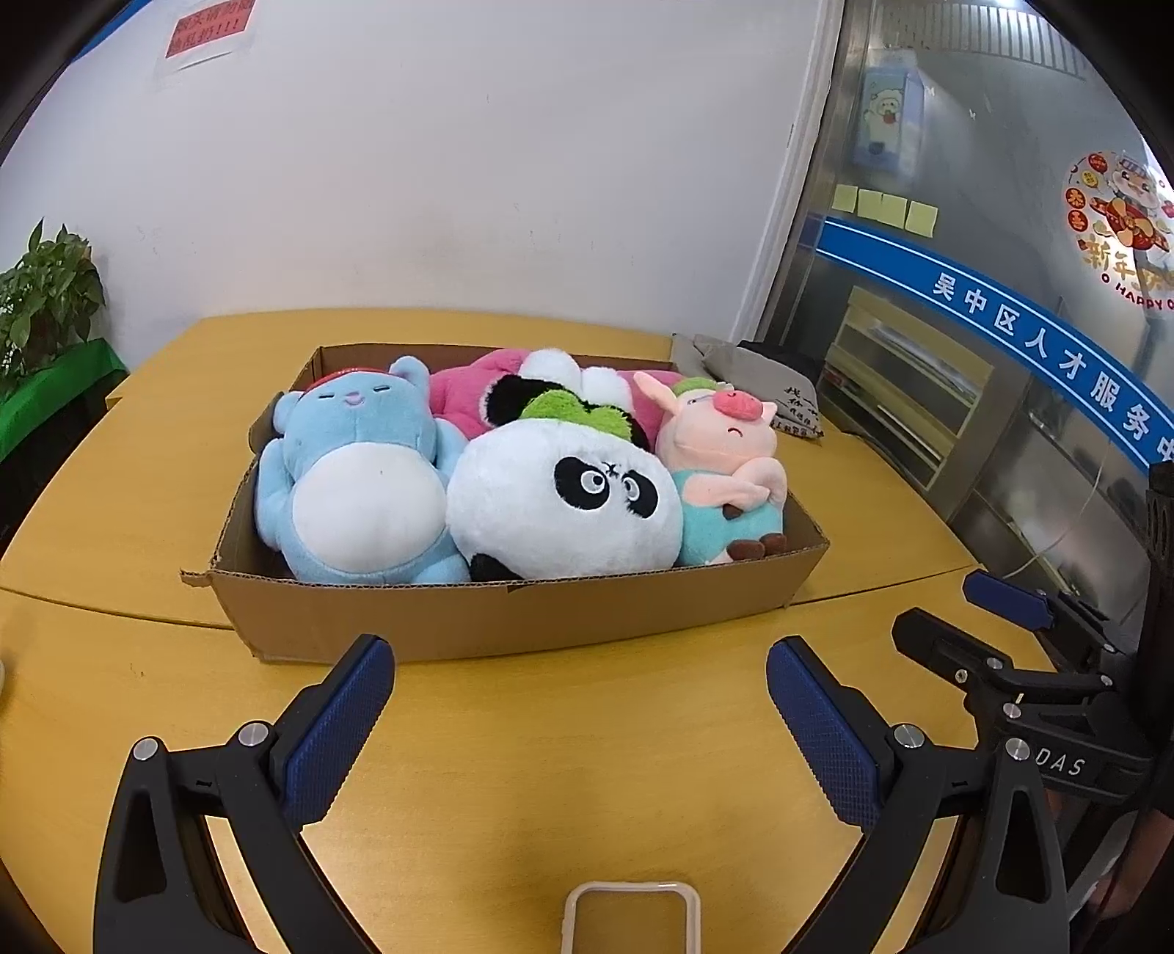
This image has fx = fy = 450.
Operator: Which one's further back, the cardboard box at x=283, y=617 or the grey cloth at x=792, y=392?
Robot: the grey cloth
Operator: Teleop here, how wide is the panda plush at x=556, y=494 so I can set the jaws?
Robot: approximately 15.0 cm
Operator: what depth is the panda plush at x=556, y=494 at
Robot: approximately 26.0 cm
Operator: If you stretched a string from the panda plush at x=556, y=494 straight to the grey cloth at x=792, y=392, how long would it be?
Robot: approximately 70.5 cm
